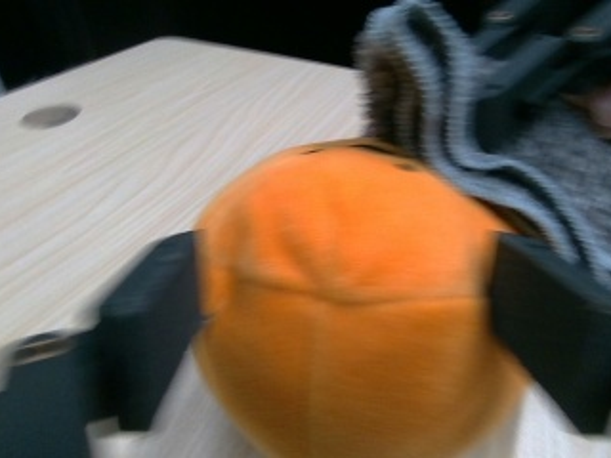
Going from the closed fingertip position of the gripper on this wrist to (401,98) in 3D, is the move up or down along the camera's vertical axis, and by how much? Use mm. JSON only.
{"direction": "up", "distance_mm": 44}

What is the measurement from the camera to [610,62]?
0.14 m

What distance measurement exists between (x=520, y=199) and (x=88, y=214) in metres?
0.26

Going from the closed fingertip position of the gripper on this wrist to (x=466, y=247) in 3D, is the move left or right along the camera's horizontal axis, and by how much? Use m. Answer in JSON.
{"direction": "right", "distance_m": 0.024}

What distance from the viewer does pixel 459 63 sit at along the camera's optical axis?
4.25 inches

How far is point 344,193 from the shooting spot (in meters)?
0.11

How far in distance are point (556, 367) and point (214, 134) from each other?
33.2 cm

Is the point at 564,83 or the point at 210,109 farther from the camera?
the point at 210,109

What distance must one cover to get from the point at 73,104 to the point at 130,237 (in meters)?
0.23

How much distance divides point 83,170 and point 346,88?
27.1 centimetres

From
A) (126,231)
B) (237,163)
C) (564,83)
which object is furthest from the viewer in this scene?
(237,163)

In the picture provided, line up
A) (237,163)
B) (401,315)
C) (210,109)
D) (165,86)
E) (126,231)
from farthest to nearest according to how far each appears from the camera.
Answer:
1. (165,86)
2. (210,109)
3. (237,163)
4. (126,231)
5. (401,315)

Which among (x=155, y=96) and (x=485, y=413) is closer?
(x=485, y=413)

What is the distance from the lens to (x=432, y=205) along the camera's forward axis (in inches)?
4.28

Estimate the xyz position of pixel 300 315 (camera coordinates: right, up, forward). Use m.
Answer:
(-0.001, -0.018, 0.085)

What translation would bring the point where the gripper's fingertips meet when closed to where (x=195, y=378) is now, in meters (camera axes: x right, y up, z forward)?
(-0.060, -0.061, 0.074)

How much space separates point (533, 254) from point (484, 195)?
0.05m

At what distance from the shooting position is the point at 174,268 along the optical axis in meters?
0.08

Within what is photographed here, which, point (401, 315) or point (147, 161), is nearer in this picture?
point (401, 315)

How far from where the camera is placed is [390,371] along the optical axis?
0.10 m

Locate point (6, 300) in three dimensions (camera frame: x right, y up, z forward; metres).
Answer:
(-0.160, -0.038, 0.219)

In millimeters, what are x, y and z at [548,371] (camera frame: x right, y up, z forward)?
(44, -25, 73)

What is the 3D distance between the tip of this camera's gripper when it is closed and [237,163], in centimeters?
23.0

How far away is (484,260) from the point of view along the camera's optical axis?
9.1 cm

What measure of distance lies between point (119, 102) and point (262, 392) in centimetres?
40.0

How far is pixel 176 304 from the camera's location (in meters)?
0.07

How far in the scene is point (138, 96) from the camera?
420 mm
